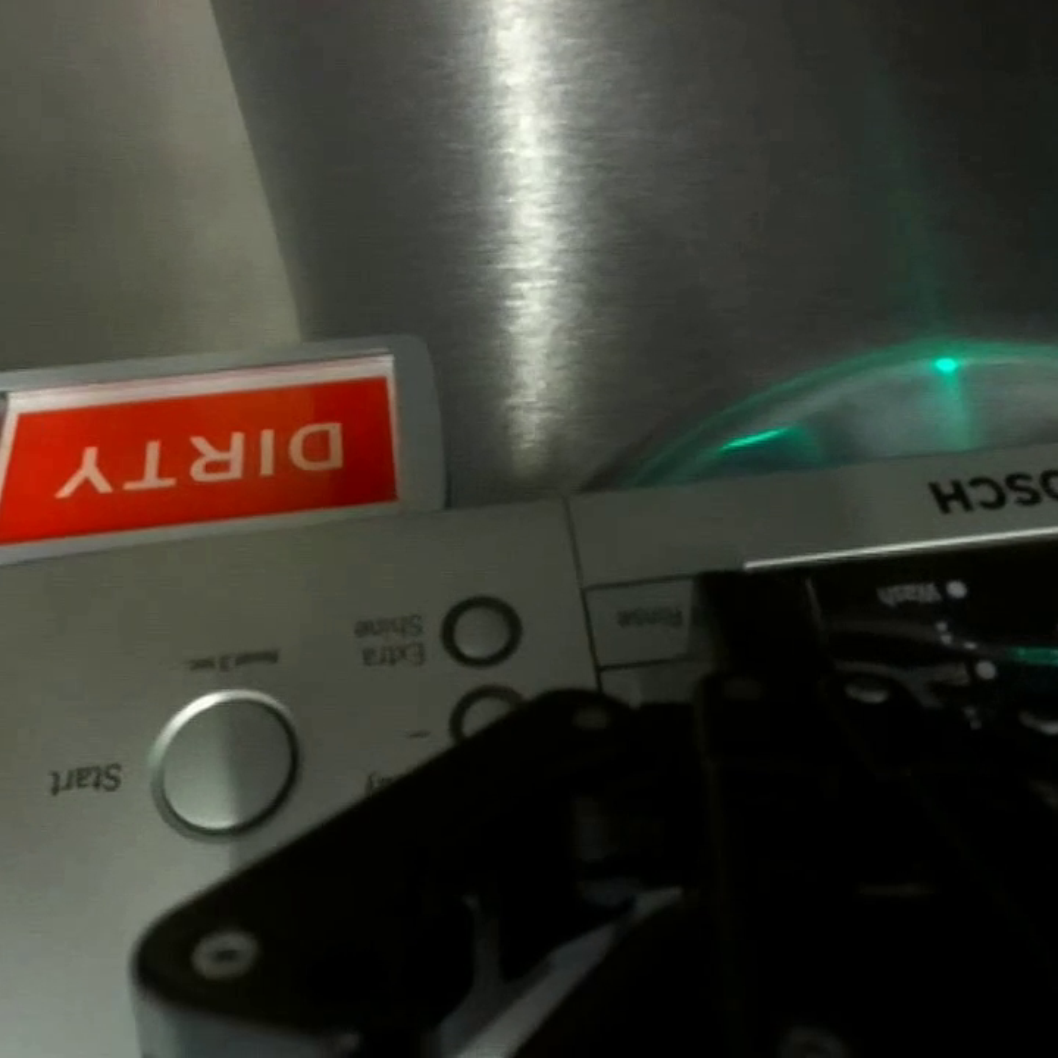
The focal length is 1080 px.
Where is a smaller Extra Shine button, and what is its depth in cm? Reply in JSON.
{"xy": [479, 634], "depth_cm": 17.8}
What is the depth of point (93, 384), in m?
0.22
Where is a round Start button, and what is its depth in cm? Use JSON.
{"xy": [225, 764], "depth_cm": 16.7}
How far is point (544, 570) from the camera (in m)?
0.18
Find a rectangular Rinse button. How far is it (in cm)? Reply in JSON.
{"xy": [639, 619], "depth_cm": 18.0}
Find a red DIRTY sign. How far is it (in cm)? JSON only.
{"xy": [188, 459], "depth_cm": 21.2}
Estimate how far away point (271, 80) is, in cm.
31.0
